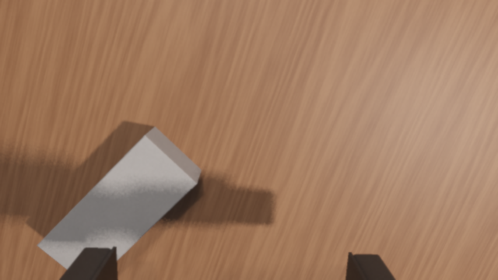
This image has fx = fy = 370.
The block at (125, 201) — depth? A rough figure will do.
around 180 millimetres
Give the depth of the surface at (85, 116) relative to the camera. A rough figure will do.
around 193 millimetres
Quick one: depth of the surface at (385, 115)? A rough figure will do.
around 197 millimetres
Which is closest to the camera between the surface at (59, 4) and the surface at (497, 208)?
the surface at (59, 4)
